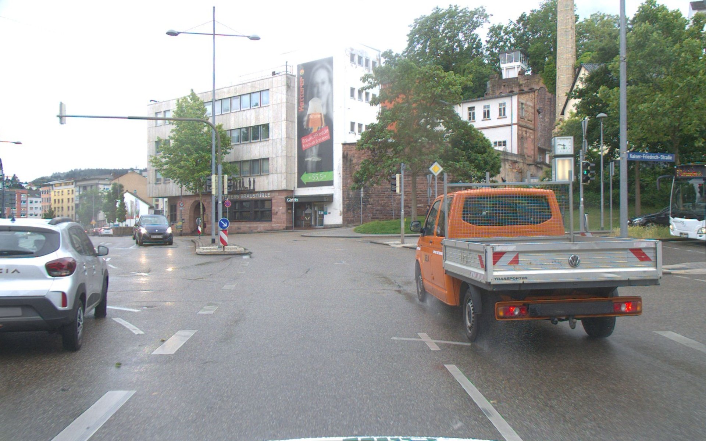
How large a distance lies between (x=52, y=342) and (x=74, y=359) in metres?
0.31

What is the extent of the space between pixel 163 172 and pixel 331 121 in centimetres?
2578

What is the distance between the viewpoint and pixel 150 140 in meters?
72.7

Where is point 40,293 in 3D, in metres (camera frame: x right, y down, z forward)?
(-3.32, 0.76, 6.20)

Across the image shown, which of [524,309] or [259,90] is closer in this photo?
[524,309]

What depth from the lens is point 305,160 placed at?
58.3 metres

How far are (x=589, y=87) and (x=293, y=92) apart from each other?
97.8 ft

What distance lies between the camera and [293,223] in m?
53.2

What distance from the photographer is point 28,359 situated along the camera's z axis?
613 centimetres

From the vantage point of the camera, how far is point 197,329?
8.13 m

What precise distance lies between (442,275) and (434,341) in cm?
178

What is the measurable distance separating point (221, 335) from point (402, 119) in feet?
114

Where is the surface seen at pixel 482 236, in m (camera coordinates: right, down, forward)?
(1.72, 0.26, 8.21)

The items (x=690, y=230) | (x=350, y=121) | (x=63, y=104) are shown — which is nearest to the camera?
(x=690, y=230)

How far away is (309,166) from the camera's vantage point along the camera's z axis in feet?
191

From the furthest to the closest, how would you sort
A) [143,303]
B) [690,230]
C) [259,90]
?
[259,90] > [690,230] > [143,303]

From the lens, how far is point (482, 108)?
2796 inches

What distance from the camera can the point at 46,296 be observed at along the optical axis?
20.3 feet

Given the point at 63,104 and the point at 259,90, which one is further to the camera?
the point at 259,90

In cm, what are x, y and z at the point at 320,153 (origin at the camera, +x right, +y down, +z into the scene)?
(-366, -588, 5716)

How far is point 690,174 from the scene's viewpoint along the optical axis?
22019 mm

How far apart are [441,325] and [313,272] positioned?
8.23 meters

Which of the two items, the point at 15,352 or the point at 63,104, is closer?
the point at 15,352
